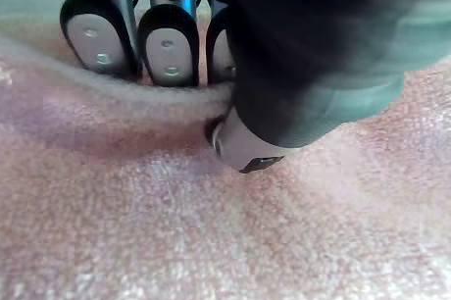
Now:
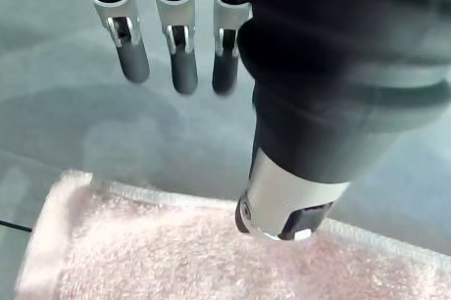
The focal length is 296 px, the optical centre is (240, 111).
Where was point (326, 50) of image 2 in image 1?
on the gripper
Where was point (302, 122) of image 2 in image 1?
on the gripper
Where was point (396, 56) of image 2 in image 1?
on the gripper
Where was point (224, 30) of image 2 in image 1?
moved
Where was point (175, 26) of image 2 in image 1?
moved
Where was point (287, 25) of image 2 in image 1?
on the gripper
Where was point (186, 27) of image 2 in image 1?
moved
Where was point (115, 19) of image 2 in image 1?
moved
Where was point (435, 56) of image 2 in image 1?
on the gripper
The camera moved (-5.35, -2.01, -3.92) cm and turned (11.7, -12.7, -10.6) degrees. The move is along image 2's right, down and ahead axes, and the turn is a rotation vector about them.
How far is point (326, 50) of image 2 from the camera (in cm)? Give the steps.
Same point in image 1: it moves with the camera, so can't triangulate
Estimated depth ≈ 5.5 cm
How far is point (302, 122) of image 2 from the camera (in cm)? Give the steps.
Same point in image 1: it moves with the camera, so can't triangulate
Estimated depth ≈ 7.0 cm
